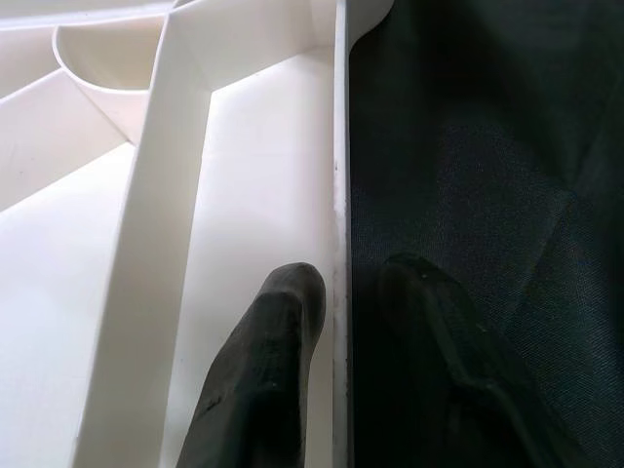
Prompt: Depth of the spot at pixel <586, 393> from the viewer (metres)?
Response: I'd estimate 0.082 metres.

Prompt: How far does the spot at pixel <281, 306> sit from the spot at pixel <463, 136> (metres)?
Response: 0.079 metres

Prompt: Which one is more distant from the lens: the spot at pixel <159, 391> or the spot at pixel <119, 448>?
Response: The spot at pixel <159, 391>, it's more distant.

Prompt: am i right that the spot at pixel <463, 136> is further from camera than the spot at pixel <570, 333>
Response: Yes.

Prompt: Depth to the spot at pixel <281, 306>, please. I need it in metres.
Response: Around 0.072 metres.

